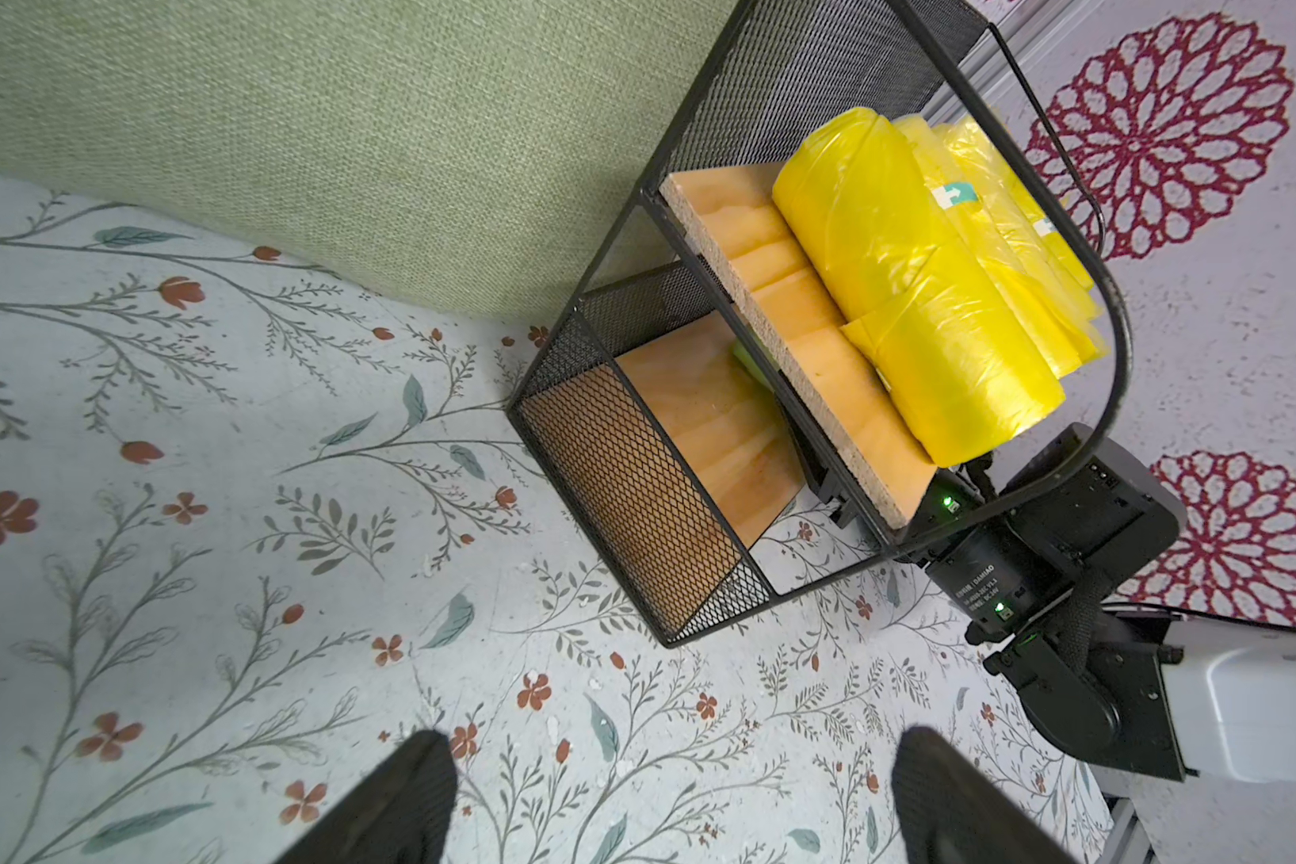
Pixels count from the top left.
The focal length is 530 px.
Laying a cloth over one half of the frame, left or right, which half leaves the yellow roll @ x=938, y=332 covered?
(a) right
(b) left
Answer:
a
Which direction, left or right, would a camera pan that heads away from the yellow roll?
(a) left
(b) right
Answer:
a
